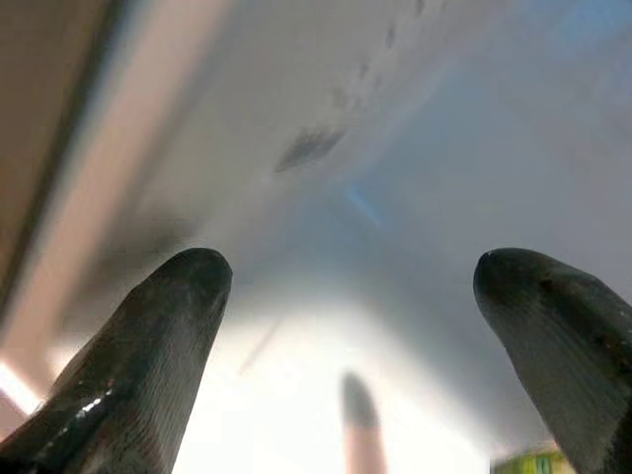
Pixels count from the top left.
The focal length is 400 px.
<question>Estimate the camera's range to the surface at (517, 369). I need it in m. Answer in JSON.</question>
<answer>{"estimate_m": 0.083}</answer>
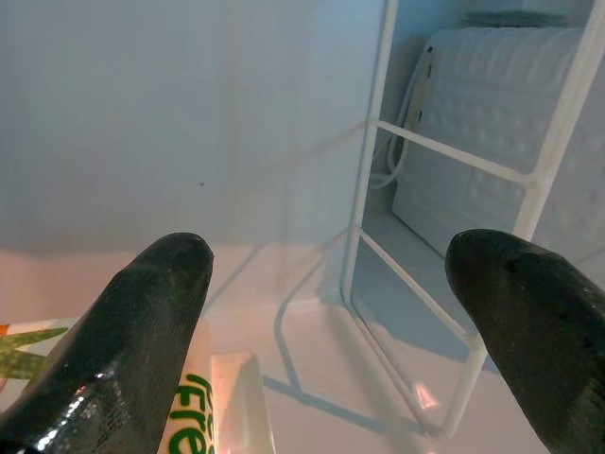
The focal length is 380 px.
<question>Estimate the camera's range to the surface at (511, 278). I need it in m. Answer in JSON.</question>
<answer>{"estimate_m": 0.075}</answer>
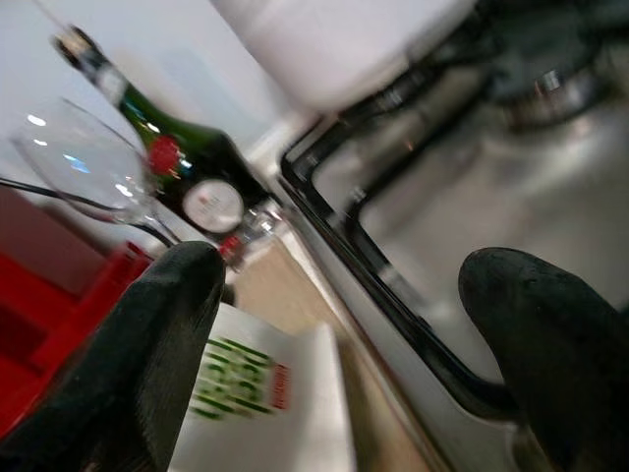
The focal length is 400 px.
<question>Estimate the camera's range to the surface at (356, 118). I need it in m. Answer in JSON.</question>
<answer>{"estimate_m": 0.319}</answer>
